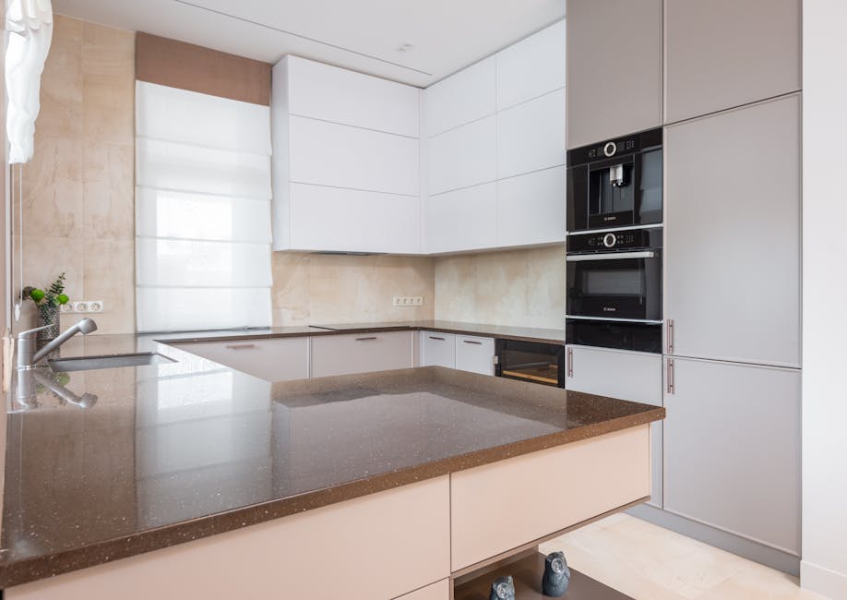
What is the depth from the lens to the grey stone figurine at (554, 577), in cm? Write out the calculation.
Opposite edges: (559, 551), (553, 597)
True span across the line of sight ~ 10.5 cm
Span in pixels = sqrt((559 - 553)**2 + (597 - 551)**2) = 46 px
Focal length ~ 530 px
Depth = focal length * true span / span in pixels = 530 * 10.5 / 46 = 121.0 cm
